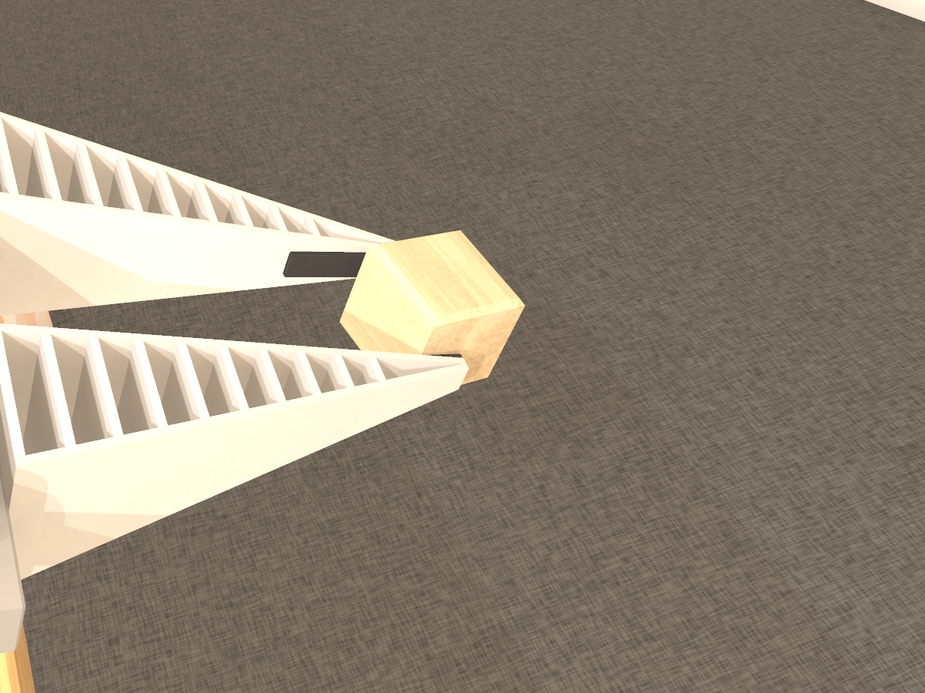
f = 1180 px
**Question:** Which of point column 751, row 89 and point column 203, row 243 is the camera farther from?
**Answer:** point column 751, row 89

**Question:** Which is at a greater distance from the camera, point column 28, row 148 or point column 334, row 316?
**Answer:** point column 334, row 316

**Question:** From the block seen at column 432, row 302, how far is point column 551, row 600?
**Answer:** 893 millimeters

